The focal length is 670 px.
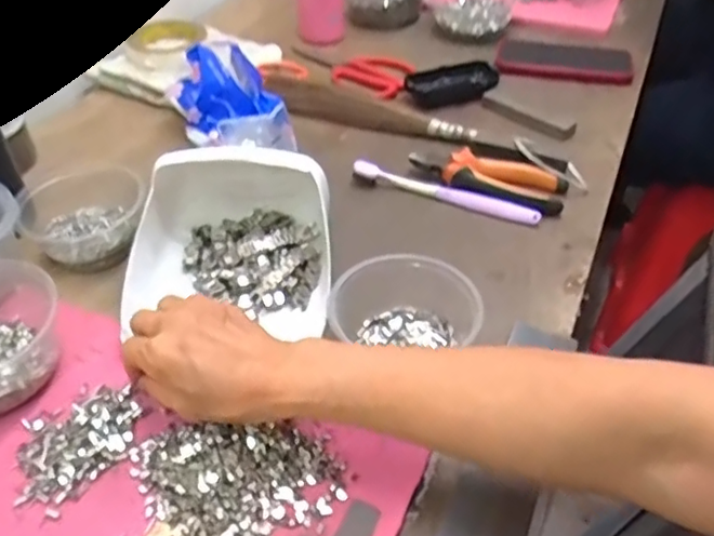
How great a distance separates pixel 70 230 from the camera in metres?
0.58

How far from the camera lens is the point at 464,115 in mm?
777

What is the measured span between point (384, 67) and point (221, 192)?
33.0 centimetres

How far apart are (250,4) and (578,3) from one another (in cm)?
50.4

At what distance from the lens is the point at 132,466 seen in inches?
16.54

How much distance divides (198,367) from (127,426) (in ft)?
0.28

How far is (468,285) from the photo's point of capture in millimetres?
481

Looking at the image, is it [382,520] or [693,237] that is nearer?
[382,520]

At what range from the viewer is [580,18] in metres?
0.96

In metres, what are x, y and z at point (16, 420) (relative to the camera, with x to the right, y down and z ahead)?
(-0.227, 0.102, 0.445)

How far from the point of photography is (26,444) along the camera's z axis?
0.43 meters

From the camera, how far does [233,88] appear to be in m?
0.65

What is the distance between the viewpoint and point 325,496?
40.2 centimetres

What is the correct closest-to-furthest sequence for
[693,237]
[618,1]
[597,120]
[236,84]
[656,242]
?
[236,84]
[597,120]
[618,1]
[693,237]
[656,242]

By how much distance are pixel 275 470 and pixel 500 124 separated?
0.50 meters

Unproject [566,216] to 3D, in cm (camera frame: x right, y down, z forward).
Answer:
(19.4, -4.8, 61.7)

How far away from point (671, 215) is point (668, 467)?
3.839 ft

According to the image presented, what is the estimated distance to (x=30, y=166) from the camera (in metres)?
0.70

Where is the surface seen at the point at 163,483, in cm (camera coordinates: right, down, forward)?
(-11.8, 13.1, 40.6)

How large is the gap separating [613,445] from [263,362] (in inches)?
7.80

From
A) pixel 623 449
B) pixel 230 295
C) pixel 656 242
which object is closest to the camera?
pixel 623 449

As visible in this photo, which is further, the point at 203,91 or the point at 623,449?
the point at 203,91
